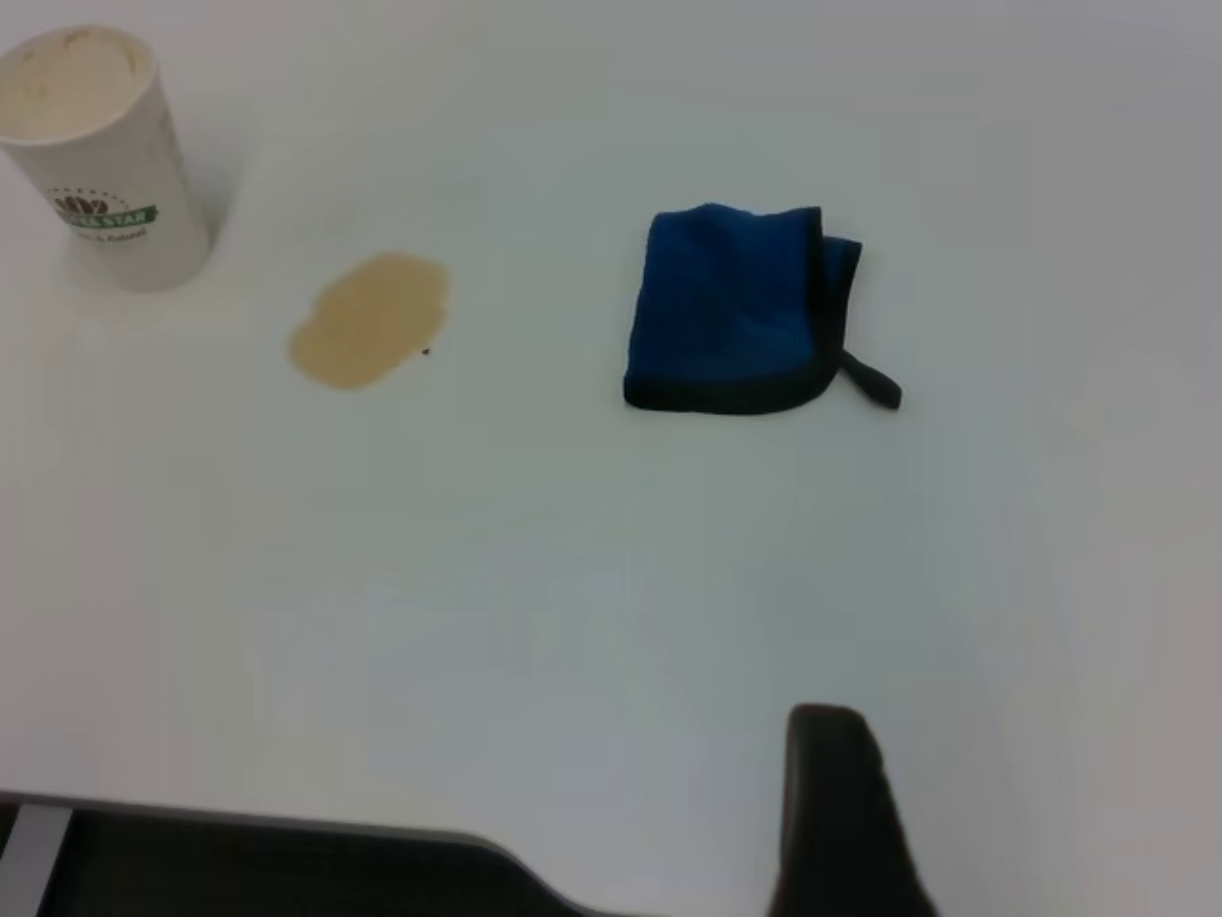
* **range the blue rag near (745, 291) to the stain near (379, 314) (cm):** 19.5
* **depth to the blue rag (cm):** 59.6
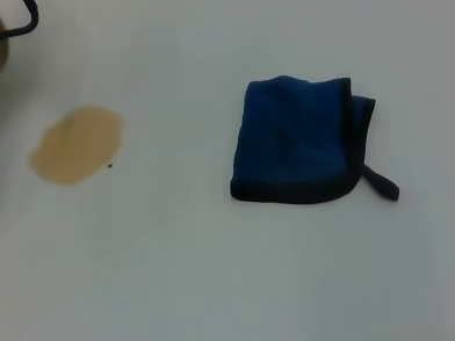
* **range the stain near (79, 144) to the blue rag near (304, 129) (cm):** 19.7
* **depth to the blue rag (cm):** 59.6
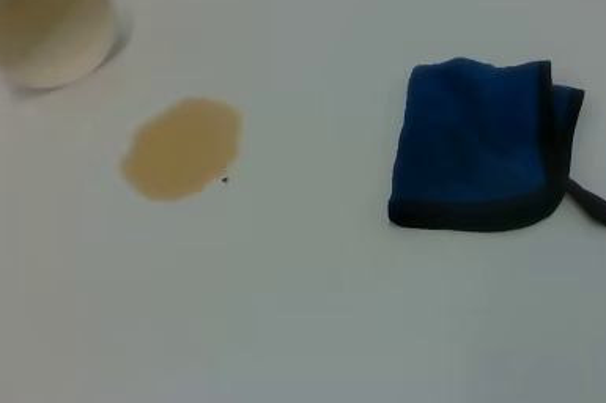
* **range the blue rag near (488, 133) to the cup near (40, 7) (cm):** 30.6
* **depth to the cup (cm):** 63.5
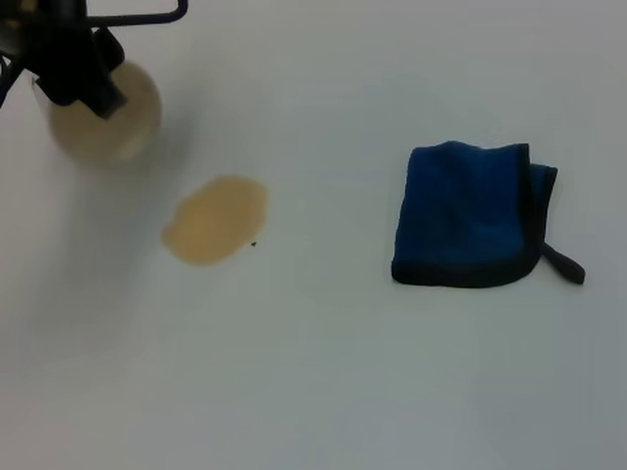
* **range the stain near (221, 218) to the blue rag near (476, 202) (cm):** 19.5
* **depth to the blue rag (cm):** 59.6
